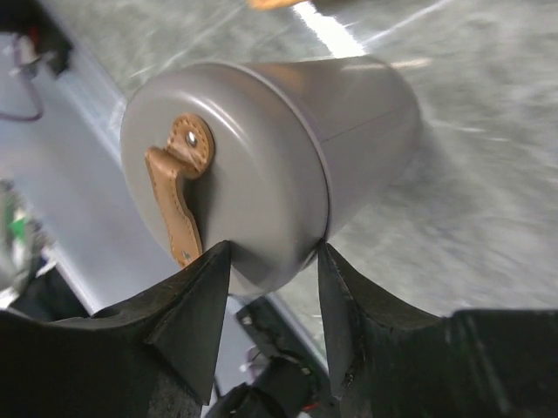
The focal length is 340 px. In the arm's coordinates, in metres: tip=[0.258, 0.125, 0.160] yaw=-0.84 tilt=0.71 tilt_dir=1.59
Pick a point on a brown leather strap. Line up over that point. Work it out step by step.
Brown leather strap: at (177, 165)
Spot straight below the gripper: (273, 249)
Offset right in the picture ≈ -0.023 m
Offset up in the picture ≈ 0.041 m
Picture right, in the arm's axes = (cos(yaw), sin(yaw)) = (cos(-0.84), sin(-0.84)) = (0.667, -0.745)
Picture up, in the arm's axes = (-sin(yaw), cos(yaw)) = (0.745, 0.667)
Move = offset right · picture right + offset up · picture up = -0.023 · (0.667, -0.745) + 0.041 · (0.745, 0.667) = (0.015, 0.044) m
Goal = tip + move = (0.258, 0.125) + (0.015, 0.044) = (0.273, 0.169) m
Distance to move = √(0.015² + 0.044²) = 0.046 m
Lined up already (within 0.02 m)? 0.046 ≥ 0.02, so no
